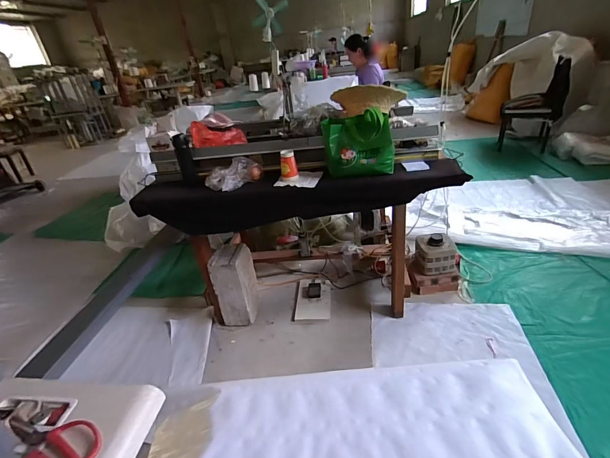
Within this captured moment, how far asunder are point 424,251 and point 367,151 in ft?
2.474

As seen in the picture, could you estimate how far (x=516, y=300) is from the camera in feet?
5.377

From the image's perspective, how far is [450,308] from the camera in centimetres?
160.6

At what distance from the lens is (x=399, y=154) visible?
1327 millimetres

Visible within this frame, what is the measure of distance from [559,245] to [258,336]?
6.172 ft

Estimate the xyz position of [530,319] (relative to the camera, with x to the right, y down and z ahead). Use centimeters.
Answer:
(105.4, 42.0, 152.6)

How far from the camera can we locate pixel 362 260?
1.881m

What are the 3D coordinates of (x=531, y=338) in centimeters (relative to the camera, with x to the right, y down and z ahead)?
(100.2, 48.3, 144.7)

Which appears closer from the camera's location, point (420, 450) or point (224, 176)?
point (420, 450)

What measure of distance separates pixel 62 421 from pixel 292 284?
4.807ft

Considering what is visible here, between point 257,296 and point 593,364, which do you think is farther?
point 257,296

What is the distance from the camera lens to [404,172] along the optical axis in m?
1.235

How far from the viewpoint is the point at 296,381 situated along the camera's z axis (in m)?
0.787

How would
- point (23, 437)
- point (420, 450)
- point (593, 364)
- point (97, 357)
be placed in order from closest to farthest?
1. point (23, 437)
2. point (420, 450)
3. point (593, 364)
4. point (97, 357)

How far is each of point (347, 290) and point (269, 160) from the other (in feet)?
2.802

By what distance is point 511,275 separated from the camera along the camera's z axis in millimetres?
1781

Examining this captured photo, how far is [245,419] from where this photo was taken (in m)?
0.716

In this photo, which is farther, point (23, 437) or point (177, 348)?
point (177, 348)

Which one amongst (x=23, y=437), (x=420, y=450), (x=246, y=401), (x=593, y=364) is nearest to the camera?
(x=23, y=437)

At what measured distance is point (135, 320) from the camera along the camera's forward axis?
5.966ft

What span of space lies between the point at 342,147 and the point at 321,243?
98.6 centimetres

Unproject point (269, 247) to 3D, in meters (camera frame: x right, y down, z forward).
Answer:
(-0.242, 0.123, 2.196)

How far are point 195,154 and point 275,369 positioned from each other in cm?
102.2
